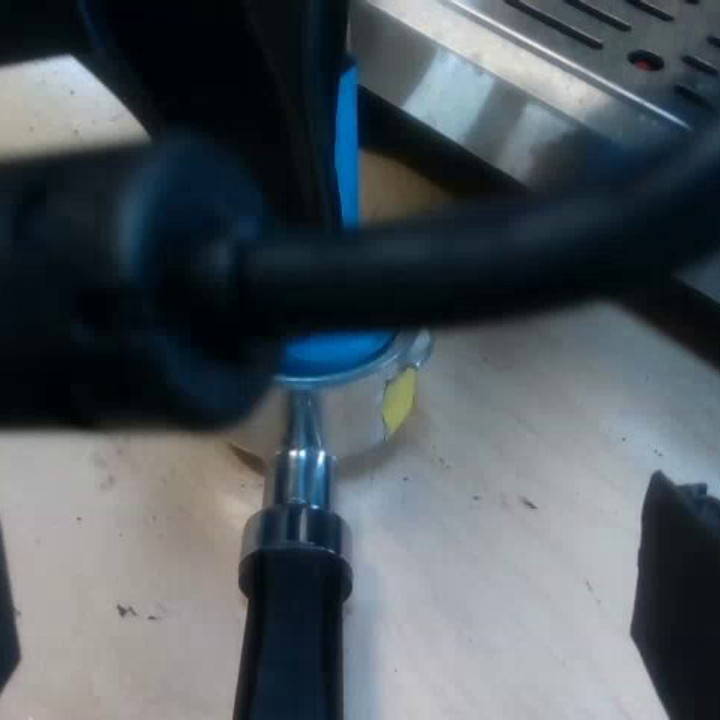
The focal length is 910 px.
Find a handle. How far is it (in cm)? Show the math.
Location: (296, 588)
Endpoints: (245, 631), (341, 636)
Span in pixels = sqrt((341 - 245)**2 + (636 - 631)**2) = 96 px
Real span ~ 2.0 cm
Depth = focal length * real span / span in pixels = 910 * 2.0 / 96 = 19.0 cm
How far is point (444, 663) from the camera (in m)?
0.213
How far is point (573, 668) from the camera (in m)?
0.214
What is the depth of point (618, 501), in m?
0.243
